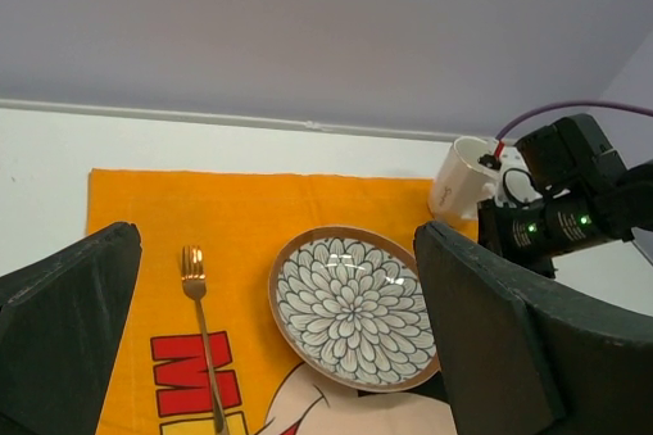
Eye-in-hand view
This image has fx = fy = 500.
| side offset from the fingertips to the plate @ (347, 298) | Right 6 cm |
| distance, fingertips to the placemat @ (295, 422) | 37 cm |
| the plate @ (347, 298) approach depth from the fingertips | 17 cm |
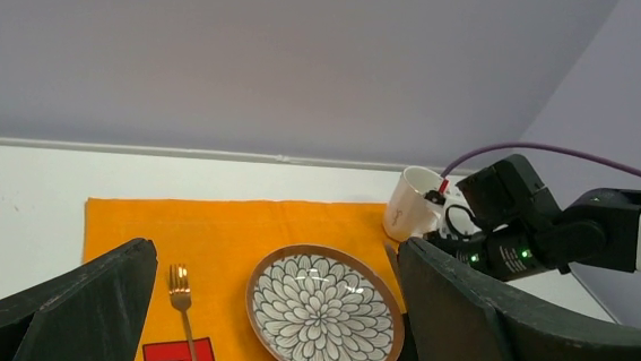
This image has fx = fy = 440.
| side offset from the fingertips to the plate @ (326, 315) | Right 5 cm |
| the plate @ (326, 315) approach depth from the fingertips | 16 cm |
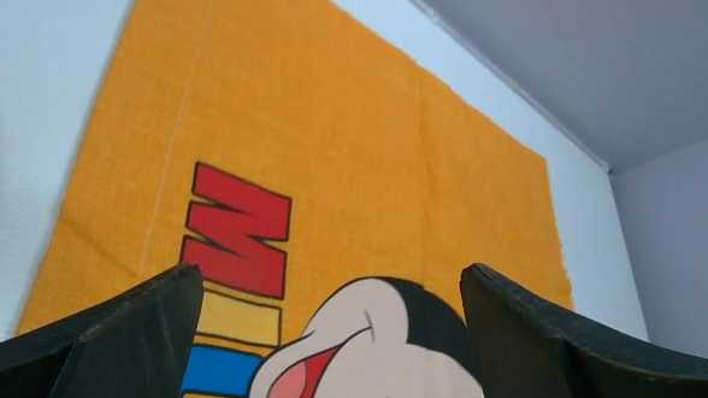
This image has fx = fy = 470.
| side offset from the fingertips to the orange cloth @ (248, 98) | Left 7 cm |
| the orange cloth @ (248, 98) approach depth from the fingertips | 21 cm |
